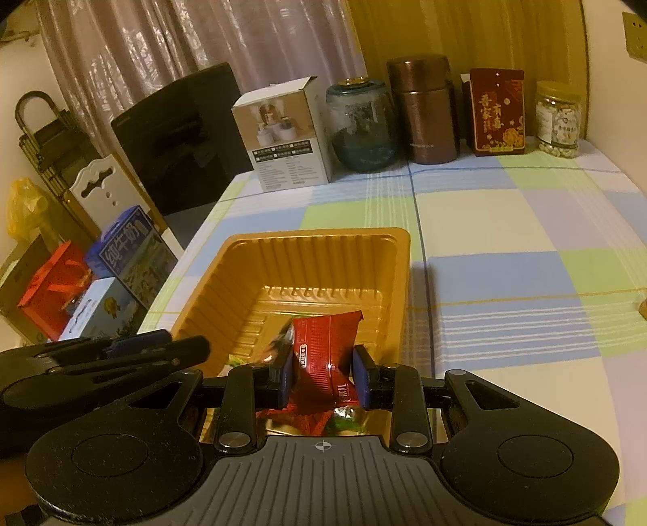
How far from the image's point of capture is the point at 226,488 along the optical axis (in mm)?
43

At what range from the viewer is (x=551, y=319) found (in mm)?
230

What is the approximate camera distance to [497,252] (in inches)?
12.19

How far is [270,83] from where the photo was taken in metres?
1.21

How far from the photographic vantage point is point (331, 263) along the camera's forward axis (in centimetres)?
32.5

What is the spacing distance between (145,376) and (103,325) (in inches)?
26.86

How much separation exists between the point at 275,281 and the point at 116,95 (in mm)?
1784

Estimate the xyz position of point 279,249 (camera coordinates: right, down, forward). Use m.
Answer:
(-0.046, -0.035, 0.334)

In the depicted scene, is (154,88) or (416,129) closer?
(416,129)

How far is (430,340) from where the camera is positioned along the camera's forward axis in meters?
0.26

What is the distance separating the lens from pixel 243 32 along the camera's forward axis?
3.305 ft

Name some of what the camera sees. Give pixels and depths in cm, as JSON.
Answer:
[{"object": "checked tabletop", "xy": [506, 227], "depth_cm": 33.4}, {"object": "red snack packet", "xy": [326, 348], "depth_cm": 13.4}]

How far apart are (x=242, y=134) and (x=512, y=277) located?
1.527ft

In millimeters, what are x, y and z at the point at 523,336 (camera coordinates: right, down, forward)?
(187, 51, 232)

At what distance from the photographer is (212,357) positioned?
0.29m

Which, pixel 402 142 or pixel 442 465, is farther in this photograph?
pixel 402 142

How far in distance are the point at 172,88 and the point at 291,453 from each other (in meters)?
0.80

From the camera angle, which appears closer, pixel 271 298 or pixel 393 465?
pixel 393 465
